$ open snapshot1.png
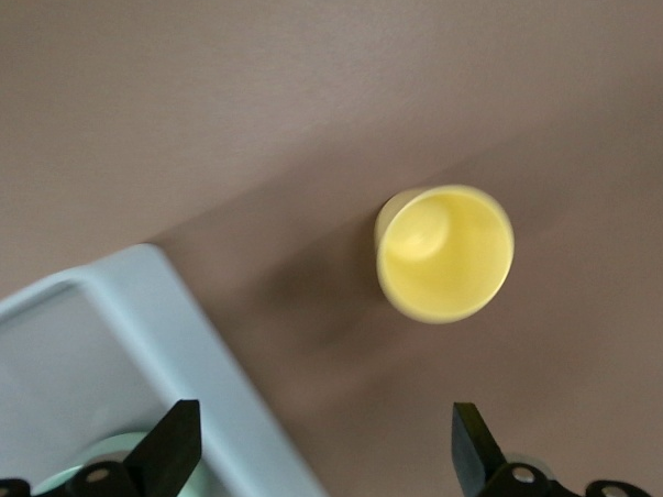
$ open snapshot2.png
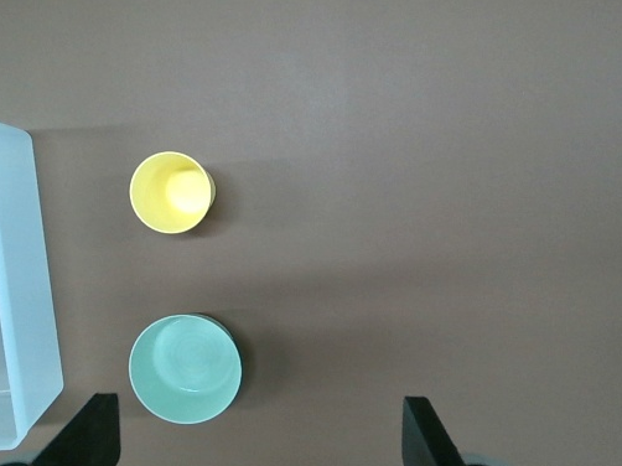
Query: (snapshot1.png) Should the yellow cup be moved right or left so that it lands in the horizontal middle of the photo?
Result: left
